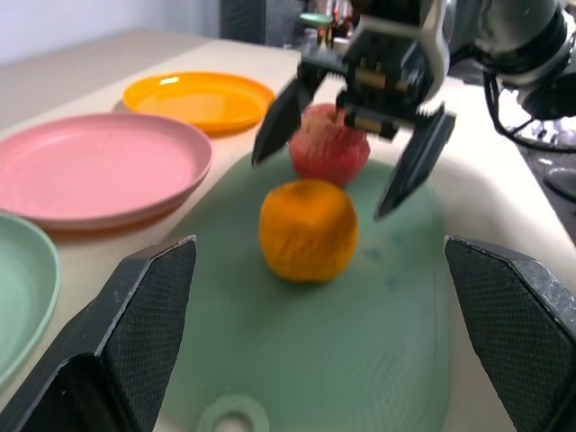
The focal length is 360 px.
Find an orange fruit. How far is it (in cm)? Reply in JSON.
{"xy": [307, 229], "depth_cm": 21.1}
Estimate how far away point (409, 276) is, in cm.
25.8
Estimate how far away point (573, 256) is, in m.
0.304
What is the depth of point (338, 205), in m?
0.227
